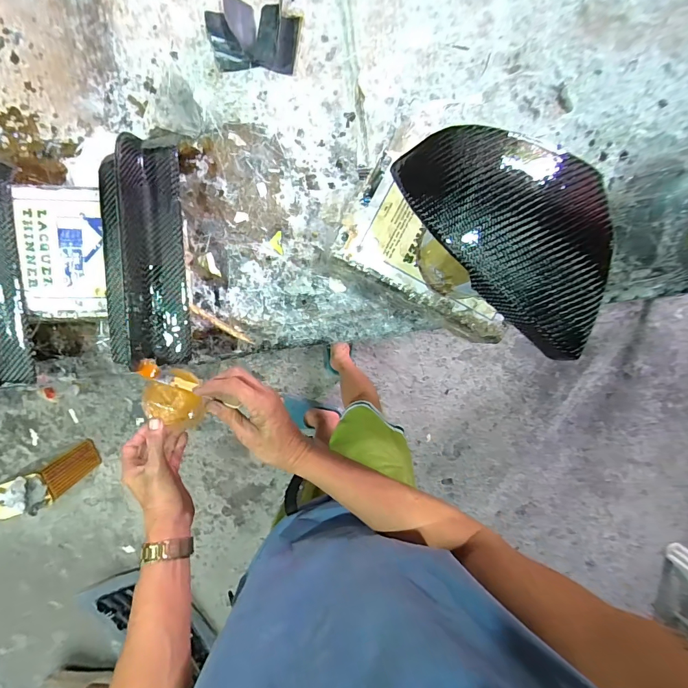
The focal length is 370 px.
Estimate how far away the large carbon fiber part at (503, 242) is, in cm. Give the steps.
Edge pixels: (417, 144), (581, 353)
Actual span ≈ 24.5 cm
Span in pixels = √((581 − 417)² + (353 − 144)²) = 266 px
Depth = focal length × actual span ÷ span in pixels = 370 × 24.5 ÷ 266 = 34.1 cm
